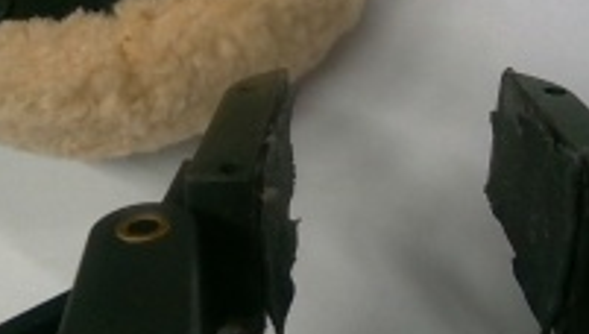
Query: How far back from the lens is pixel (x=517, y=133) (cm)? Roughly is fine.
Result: approx. 9 centimeters
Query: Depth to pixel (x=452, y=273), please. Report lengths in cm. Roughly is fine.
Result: approx. 13 centimeters
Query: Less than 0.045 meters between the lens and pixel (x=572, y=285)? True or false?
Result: false
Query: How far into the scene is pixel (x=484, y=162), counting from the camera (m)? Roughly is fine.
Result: approx. 0.14 meters
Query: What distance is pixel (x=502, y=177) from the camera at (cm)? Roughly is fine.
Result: approx. 10 centimeters
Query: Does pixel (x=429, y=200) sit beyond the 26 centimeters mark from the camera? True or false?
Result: false
